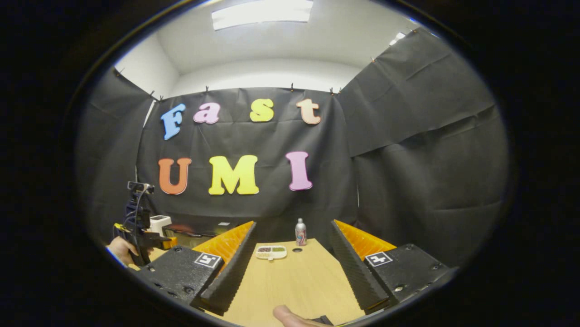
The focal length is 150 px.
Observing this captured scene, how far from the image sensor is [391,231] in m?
0.647

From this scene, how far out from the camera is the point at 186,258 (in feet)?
0.195

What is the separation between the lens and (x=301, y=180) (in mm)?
1052

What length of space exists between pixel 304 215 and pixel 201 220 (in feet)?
2.452

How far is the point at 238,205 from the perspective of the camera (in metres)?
0.922

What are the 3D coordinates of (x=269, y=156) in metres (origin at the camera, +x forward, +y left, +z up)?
(1.059, 0.147, 0.084)

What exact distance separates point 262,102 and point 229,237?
48.57 inches

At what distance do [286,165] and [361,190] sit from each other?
2.025 feet

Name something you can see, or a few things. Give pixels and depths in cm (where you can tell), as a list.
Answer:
- white divided dish [271,252]: 63.7 cm
- dark cap [297,250]: 69.3 cm
- oven [190,232]
- metal spray can [300,232]: 77.2 cm

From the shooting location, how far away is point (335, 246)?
127mm

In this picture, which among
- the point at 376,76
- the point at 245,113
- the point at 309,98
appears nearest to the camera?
the point at 376,76

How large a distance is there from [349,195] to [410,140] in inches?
26.44

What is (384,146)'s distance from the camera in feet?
2.502

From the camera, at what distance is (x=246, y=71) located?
1519 millimetres

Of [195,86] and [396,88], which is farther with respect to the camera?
[195,86]

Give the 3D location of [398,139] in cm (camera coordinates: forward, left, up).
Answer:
(64.5, -60.7, 16.9)

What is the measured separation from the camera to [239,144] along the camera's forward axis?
1.032m

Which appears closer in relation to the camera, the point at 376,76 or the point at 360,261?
the point at 360,261
